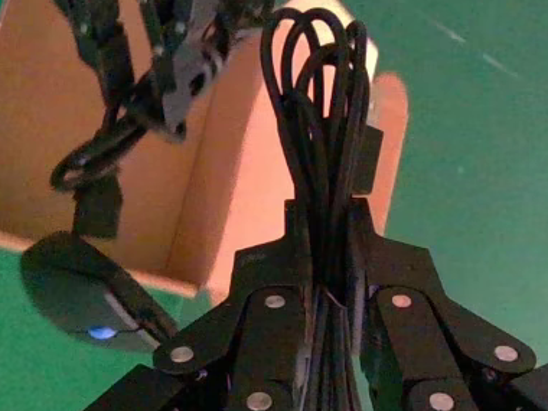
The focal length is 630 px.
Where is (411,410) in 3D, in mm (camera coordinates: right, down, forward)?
(19, 28, 86)

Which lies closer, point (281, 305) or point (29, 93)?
point (281, 305)

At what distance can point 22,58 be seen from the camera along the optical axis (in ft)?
1.399

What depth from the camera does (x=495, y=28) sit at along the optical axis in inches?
69.22

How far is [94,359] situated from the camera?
1.486 feet

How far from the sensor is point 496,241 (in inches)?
67.59

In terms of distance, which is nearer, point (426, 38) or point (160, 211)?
point (160, 211)

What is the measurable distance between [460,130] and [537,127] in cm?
36.5

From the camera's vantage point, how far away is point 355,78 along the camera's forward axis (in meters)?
0.143

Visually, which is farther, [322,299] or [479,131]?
[479,131]

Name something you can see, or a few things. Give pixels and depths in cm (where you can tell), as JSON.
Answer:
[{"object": "black mouse", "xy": [84, 289]}, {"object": "box", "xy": [23, 139], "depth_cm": 42.6}]

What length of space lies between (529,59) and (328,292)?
1927 millimetres

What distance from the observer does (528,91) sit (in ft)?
6.047

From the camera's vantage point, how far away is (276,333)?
0.342 ft

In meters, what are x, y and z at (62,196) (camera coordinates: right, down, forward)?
(-0.146, -0.006, 0.439)

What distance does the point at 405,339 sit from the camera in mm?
101

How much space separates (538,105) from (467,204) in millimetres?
466

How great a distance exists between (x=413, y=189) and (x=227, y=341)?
57.93 inches
